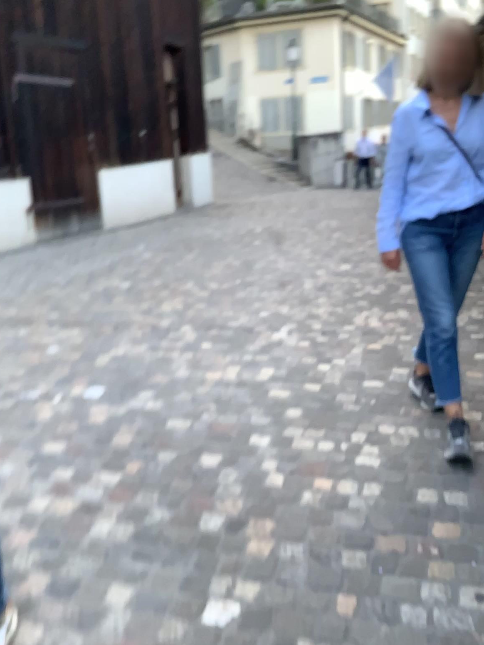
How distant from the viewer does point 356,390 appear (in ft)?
11.0

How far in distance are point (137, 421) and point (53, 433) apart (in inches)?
14.9

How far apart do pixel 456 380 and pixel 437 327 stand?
0.94ft

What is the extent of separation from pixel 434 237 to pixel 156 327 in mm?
2329

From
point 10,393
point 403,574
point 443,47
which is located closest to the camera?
point 403,574

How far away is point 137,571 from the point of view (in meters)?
2.10

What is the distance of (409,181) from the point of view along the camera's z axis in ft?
8.80

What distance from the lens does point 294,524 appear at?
7.52 feet

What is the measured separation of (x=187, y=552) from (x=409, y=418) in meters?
1.26

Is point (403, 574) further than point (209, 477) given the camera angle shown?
No

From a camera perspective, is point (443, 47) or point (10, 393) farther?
point (10, 393)

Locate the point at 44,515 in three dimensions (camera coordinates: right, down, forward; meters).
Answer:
(-0.71, 0.69, 2.44)

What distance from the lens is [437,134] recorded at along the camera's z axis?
104 inches

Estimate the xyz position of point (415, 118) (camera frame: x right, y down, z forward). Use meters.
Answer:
(0.70, -0.82, 2.67)

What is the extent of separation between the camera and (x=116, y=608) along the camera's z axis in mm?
1947

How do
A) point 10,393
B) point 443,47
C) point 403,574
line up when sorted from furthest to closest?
1. point 10,393
2. point 443,47
3. point 403,574

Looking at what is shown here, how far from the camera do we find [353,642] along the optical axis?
5.84ft

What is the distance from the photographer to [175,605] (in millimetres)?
1947

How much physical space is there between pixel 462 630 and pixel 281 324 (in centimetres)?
281

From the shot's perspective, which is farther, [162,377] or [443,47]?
[162,377]

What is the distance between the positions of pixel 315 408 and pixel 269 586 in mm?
1255

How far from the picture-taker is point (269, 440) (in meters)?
2.90

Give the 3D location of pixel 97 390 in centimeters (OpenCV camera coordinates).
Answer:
(-76, 35, 354)
